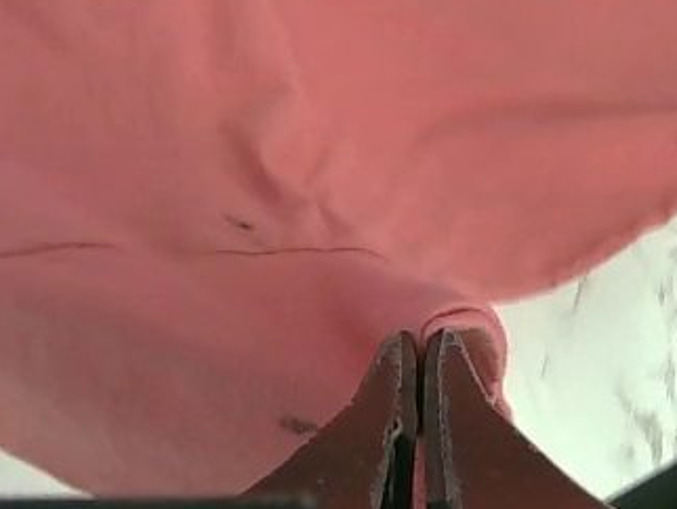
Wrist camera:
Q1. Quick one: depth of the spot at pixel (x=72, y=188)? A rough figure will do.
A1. 34 cm

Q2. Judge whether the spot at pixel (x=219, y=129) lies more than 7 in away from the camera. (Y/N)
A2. Y

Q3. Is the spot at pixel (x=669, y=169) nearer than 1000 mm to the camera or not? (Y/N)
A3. Y

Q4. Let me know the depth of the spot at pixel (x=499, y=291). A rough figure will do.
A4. 42 cm

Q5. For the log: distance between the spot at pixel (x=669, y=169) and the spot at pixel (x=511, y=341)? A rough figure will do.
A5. 14 cm

